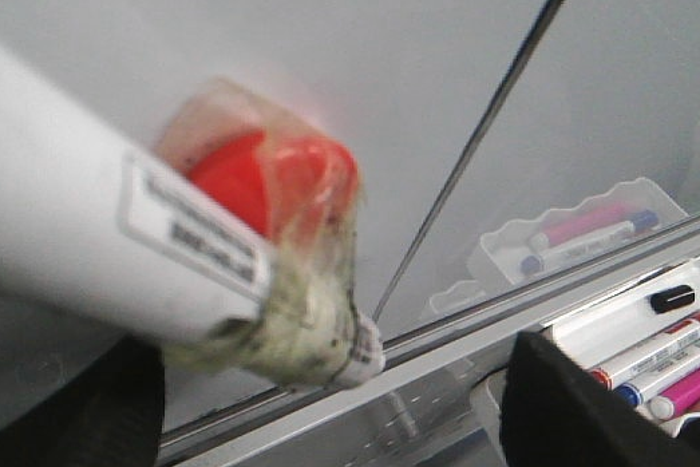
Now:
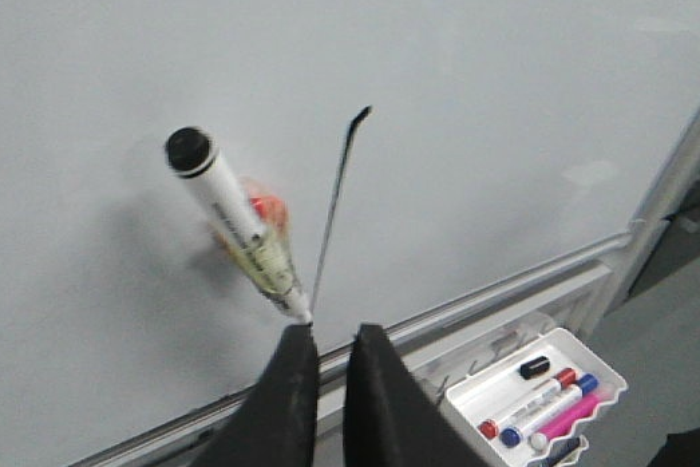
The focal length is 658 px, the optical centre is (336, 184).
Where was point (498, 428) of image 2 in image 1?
[611, 383]
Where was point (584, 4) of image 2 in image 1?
out of view
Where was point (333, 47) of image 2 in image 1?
out of view
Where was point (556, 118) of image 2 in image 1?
out of view
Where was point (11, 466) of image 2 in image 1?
out of view
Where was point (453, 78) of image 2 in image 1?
out of view
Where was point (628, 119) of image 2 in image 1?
out of view
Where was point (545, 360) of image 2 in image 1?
[688, 291]
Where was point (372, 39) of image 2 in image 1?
out of view
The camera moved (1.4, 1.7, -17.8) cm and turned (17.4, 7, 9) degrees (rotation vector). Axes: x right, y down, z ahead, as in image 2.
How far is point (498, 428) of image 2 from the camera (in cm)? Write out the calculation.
In image 1: (611, 383)
Lens distortion: small
Without the rotation = (611, 383) rotated by (-17.4, -7, -9) degrees = (598, 567)
Parallax in y = 567 − 428 = 139 px
Pixels from centre = 567 − 184 = 383 px
Depth = (focal length × move down − pixels from centre × move ahead) ÷ parallax = (658 × 1.7 − 383 × (-17.8)) ÷ 139 = (1118.6 − (-6817.4)) ÷ 139 = 7936 ÷ 139 = 57.1 cm
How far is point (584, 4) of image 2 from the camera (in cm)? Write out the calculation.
In image 1: out of view, so can't triangulate
Depth ≈ 34.5 cm
